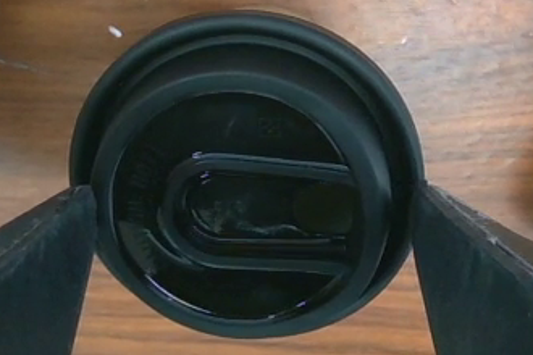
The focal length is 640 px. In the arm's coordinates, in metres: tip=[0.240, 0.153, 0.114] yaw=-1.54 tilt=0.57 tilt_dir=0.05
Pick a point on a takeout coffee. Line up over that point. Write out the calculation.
Takeout coffee: at (244, 194)
Spot straight below the gripper: (251, 192)
Error right in the picture ≈ -0.002 m
Error up in the picture ≈ 0.000 m
Picture right, in the arm's axes = (cos(yaw), sin(yaw)) = (cos(-1.54), sin(-1.54)) = (0.031, -1.000)
Picture up, in the arm's axes = (-sin(yaw), cos(yaw)) = (1.000, 0.031)
Move = error right × picture right + error up × picture up = -0.002 × (0.031, -1.000) + 0.000 × (1.000, 0.031) = (0.000, 0.002) m
Goal = tip + move = (0.240, 0.153) + (0.000, 0.002) = (0.240, 0.155) m
Length of the move = √(0.000² + 0.002²) = 0.002 m
Lined up already (within 0.02 m)? 0.002 < 0.02, so yes
